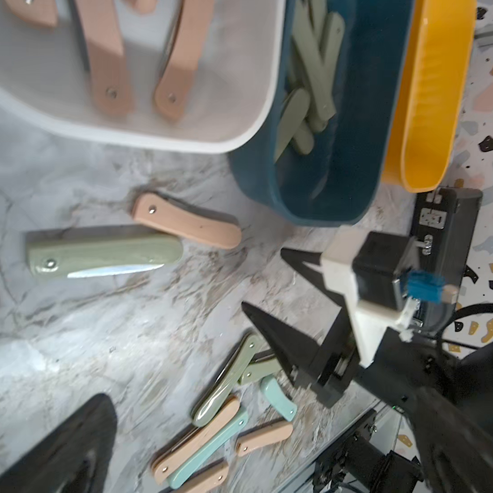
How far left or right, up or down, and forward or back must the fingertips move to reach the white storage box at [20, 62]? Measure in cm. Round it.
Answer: left 12, up 9 and forward 11
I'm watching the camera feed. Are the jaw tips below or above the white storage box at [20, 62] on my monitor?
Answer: below
